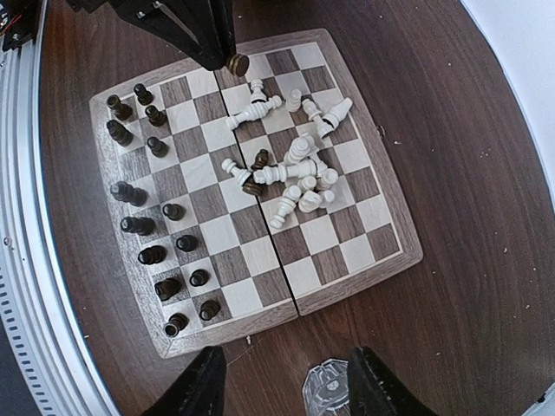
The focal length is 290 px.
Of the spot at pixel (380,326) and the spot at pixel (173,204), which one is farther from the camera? the spot at pixel (380,326)
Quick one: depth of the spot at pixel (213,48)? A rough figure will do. 0.16 m
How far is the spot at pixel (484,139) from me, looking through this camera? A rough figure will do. 0.34 m
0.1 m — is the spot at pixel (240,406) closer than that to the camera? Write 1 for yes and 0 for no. 0
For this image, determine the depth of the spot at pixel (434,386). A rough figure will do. 0.29 m
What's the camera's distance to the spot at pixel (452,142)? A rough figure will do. 0.33 m
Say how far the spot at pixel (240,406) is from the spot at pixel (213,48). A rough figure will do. 0.33 m
